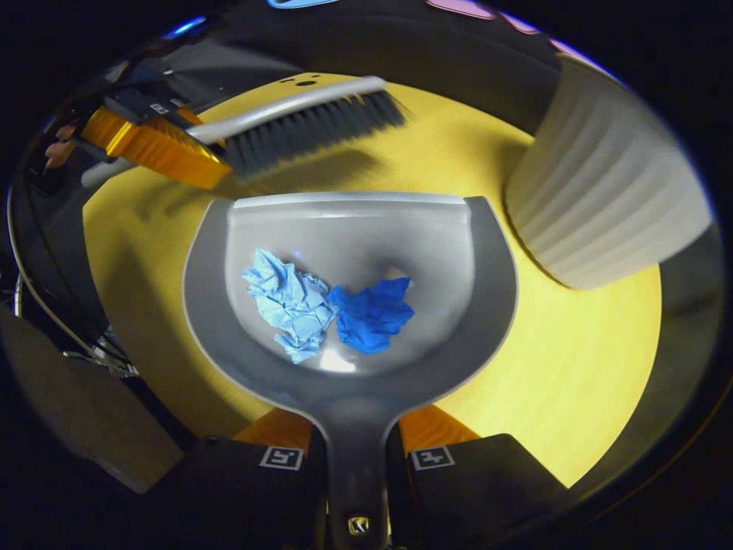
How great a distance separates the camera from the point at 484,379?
0.176 metres

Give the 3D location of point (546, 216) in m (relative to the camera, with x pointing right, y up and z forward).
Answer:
(0.164, 0.061, 0.171)

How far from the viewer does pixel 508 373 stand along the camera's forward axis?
17.7 centimetres

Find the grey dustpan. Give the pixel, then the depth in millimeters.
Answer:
(351, 367), 149 millimeters

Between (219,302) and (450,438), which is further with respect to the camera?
(219,302)

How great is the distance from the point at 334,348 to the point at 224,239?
123 mm

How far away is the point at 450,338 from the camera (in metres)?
0.152

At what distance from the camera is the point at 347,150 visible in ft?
0.911

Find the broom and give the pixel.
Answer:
(305, 126)

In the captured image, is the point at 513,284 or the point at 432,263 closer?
the point at 513,284

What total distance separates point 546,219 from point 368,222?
0.163 metres

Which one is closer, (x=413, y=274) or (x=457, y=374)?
(x=457, y=374)

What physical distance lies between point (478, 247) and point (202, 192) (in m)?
0.316

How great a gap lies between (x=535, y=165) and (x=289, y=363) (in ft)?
0.910

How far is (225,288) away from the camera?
155 millimetres

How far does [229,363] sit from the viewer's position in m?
0.111

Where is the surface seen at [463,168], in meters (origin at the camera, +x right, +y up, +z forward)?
(0.128, 0.158, 0.274)

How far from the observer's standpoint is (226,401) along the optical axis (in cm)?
15.8

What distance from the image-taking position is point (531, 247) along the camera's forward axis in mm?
207
